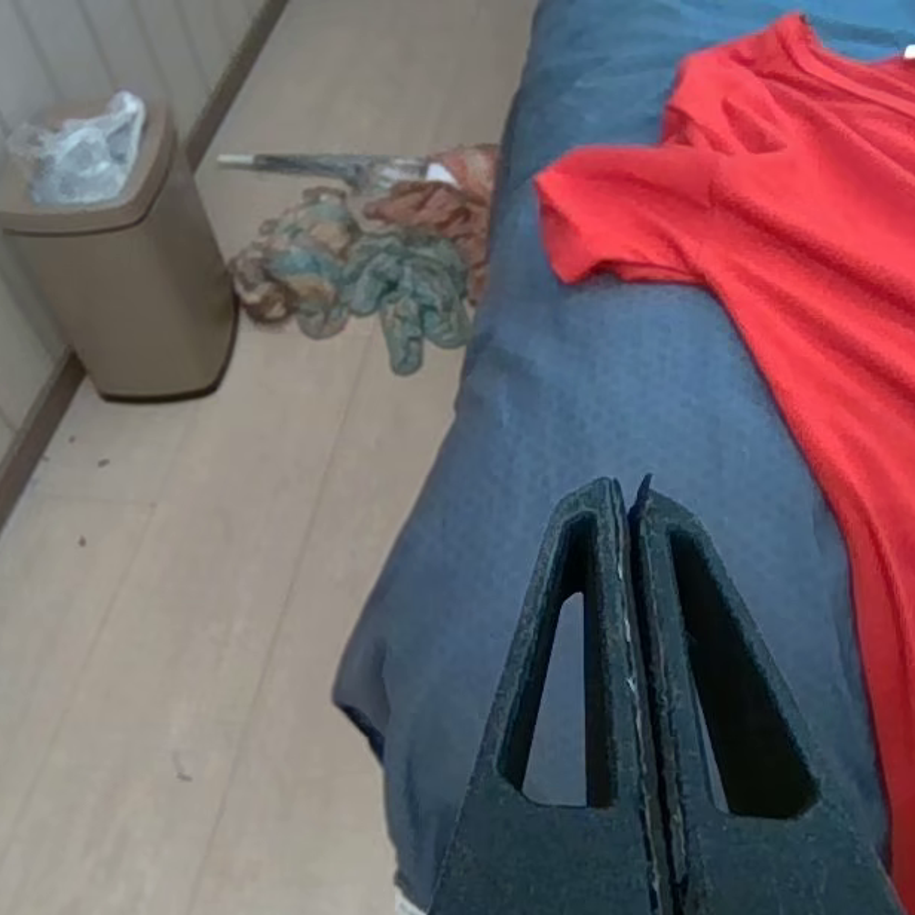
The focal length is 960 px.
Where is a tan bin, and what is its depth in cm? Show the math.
Pixel: (115, 259)
Edge pixels: (44, 302), (213, 233)
Apparent span = sqrt((213 - 44)^2 + (302 - 233)^2) = 183 px
Physical span ≈ 23.1 cm
Distance from the camera = focal length * physical span / apparent span = 960 * 23.1 / 183 = 121.2 cm
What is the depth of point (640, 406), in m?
0.444
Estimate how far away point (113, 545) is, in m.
1.203
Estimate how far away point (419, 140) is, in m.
1.559
